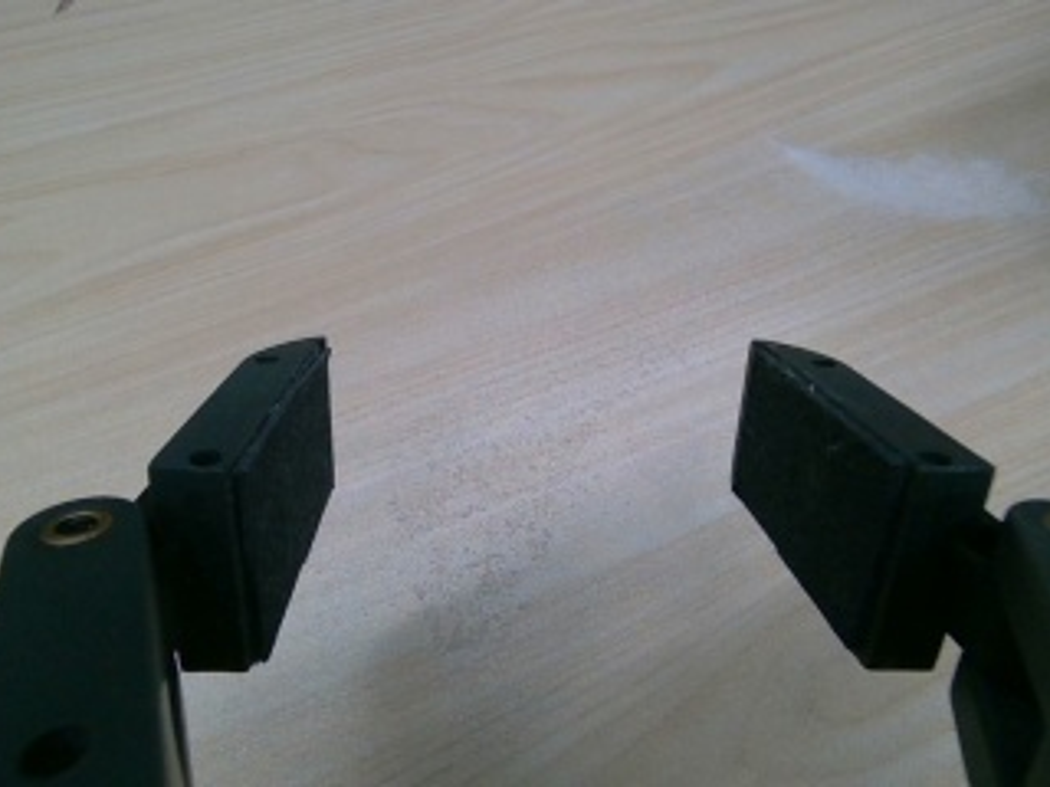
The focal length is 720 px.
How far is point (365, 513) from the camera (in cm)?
13.8
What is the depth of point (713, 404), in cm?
15.0
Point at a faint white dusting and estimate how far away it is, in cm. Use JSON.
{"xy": [933, 188], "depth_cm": 18.8}
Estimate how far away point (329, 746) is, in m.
0.11
